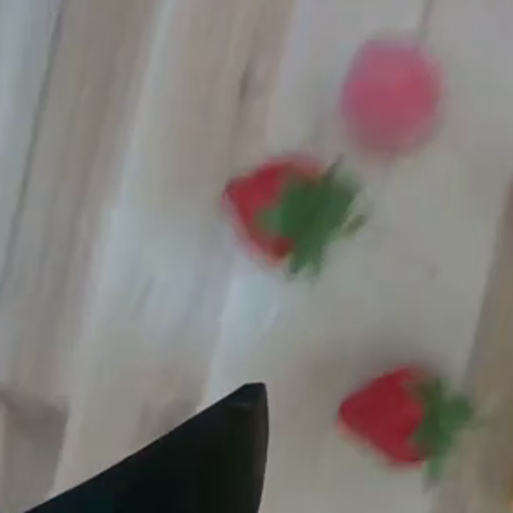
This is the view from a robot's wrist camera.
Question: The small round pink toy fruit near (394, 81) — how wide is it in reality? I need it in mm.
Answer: About 31 mm.

